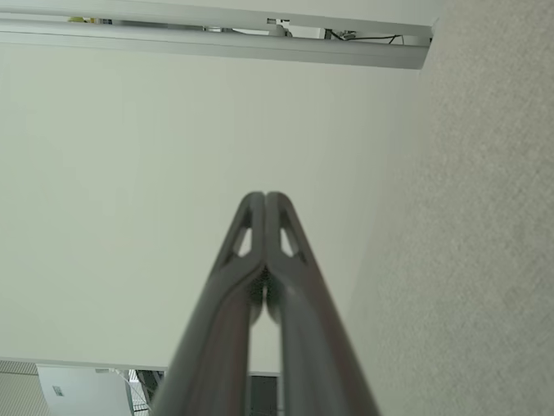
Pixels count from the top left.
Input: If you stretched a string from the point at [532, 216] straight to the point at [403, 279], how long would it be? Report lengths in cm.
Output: 17.7 centimeters
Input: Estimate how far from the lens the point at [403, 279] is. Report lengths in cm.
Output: 36.1 centimeters
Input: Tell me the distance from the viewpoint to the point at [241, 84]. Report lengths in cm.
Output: 68.1 centimeters
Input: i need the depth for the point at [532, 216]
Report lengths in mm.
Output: 194 millimeters
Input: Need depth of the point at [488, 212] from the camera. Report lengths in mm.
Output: 230 millimeters
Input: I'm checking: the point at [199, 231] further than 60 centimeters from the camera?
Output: yes
